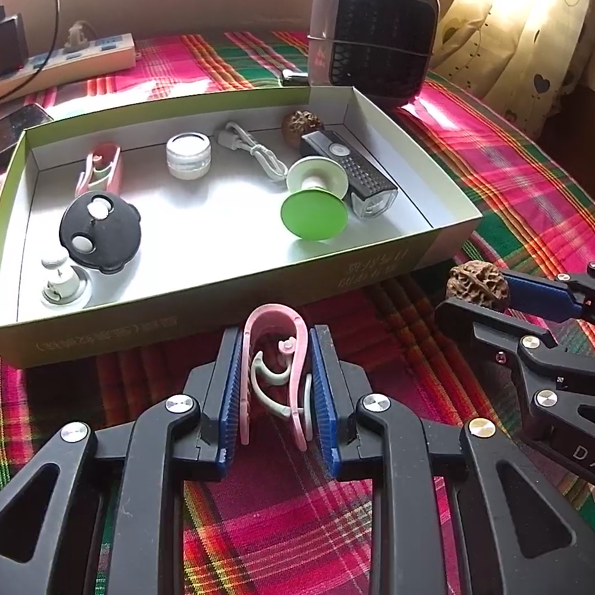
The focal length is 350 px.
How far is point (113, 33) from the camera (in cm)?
41.5
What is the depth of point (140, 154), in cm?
21.6
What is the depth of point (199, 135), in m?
0.204
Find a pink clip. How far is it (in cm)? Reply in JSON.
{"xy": [275, 344], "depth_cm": 11.9}
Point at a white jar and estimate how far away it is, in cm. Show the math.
Position in the image: (188, 153)
Edge pixels: (166, 156), (211, 156)
Apparent span = 211 - 166 = 45 px
Physical span ~ 2.7 cm
Distance from the camera = focal length * physical span / apparent span = 350 * 2.7 / 45 = 21.0 cm
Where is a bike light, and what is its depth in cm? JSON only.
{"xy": [353, 172], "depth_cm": 19.2}
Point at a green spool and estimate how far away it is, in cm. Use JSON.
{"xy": [313, 208], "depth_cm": 16.7}
